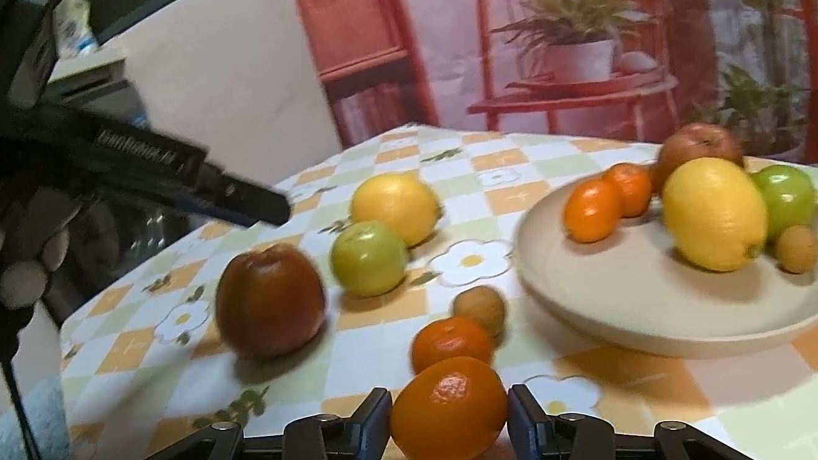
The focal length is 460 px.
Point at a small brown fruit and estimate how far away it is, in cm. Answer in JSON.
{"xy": [797, 248], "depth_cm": 18.8}
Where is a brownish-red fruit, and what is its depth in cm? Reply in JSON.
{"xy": [270, 292], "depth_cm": 22.5}
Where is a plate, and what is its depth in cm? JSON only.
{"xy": [626, 289], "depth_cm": 22.6}
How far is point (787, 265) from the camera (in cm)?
19.6
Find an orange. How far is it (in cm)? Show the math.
Pixel: (451, 412)
Edge pixels: (398, 446), (501, 381)
Span in pixels = sqrt((501 - 398)**2 + (446 - 381)**2) = 122 px
Actual span ~ 3.6 cm
Distance = focal length * actual span / span in pixels = 460 * 3.6 / 122 = 13.6 cm
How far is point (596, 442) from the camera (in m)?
0.086
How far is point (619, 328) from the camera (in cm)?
16.9
